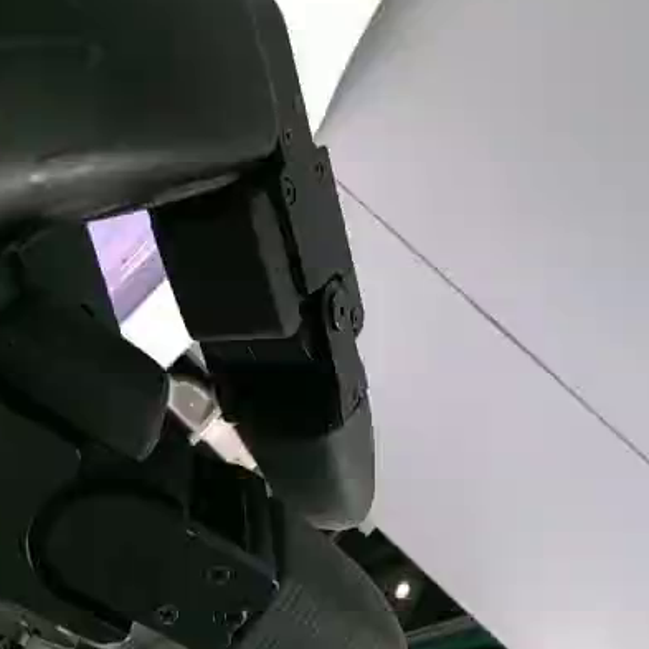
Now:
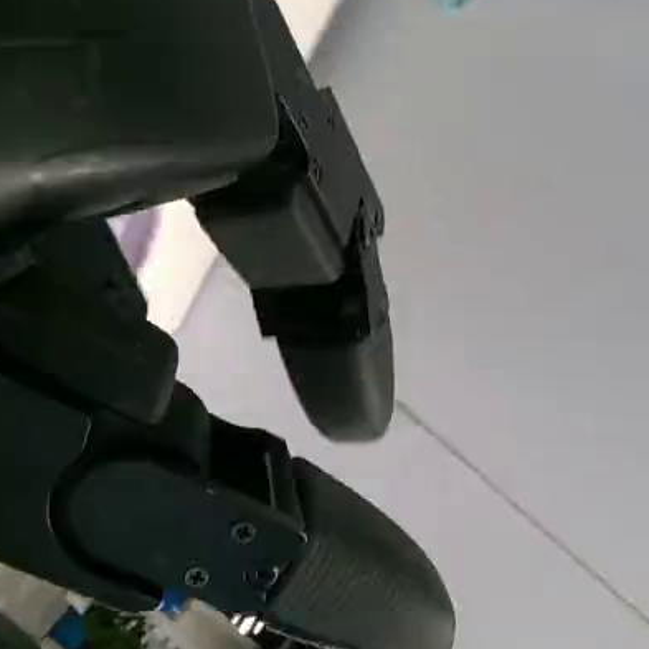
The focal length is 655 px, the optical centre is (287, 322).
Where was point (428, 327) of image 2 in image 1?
[530, 244]
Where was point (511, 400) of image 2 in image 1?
[612, 319]
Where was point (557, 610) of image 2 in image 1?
[637, 525]
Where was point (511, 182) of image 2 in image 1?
[637, 92]
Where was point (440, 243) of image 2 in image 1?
[551, 156]
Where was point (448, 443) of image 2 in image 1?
[540, 360]
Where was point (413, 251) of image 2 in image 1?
[521, 165]
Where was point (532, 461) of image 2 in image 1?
[628, 381]
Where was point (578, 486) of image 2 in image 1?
out of view
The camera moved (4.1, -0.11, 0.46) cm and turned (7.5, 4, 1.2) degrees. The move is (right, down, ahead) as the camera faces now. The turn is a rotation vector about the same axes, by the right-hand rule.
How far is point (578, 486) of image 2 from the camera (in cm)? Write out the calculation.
Same point in image 1: out of view, so can't triangulate
Depth ~ 49.8 cm
